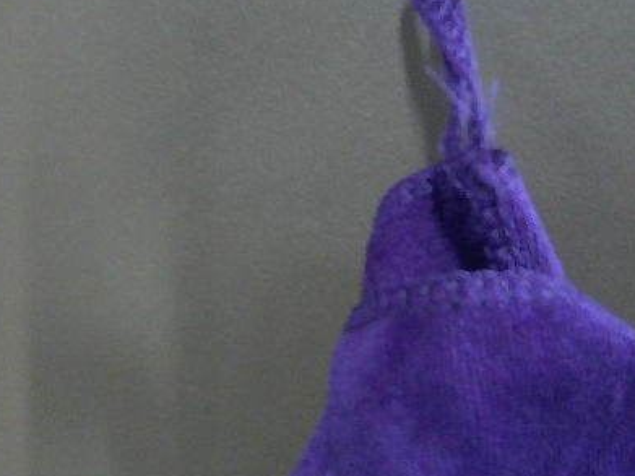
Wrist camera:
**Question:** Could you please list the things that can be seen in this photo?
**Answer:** A purple piece of fabric with a frayed cord or loop at its top, against a plain grey surface.

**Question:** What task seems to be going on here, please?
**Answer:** Possibly handling or inspecting a fabric item

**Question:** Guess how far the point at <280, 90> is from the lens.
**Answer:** 15.3 cm

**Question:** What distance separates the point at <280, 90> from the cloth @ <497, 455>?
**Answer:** 8.2 cm

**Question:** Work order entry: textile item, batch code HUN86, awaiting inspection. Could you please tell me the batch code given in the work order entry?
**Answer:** The batch code is HUN86.

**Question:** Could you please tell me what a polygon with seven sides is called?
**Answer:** A polygon with seven sides is called a heptagon.

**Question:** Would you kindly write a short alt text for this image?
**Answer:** Close-up of a purple fabric item with a stitched seam and a frayed cord, set against a plain grey background.

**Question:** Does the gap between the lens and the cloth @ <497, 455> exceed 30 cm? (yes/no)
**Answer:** no

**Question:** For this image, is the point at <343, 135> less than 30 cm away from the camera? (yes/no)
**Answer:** yes

